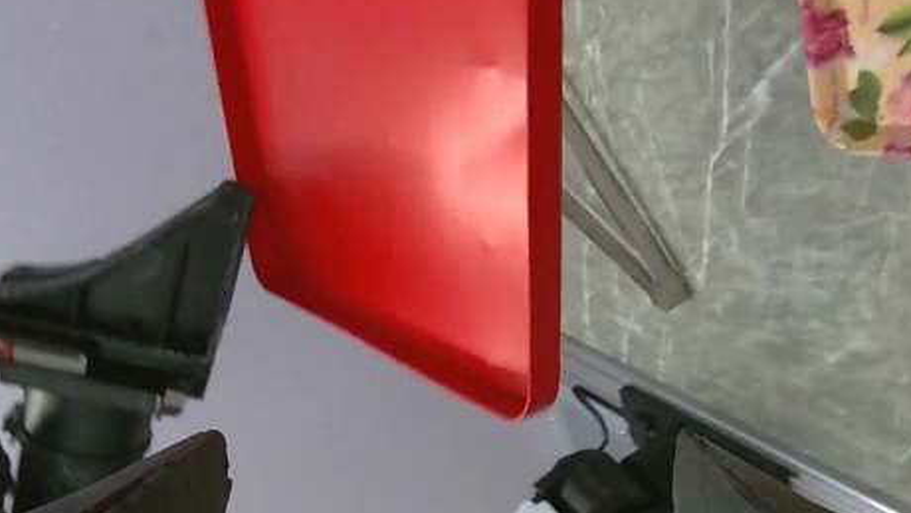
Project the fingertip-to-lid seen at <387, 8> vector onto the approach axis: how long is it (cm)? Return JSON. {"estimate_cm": 15.6}
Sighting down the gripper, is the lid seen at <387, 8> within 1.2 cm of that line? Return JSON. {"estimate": false}
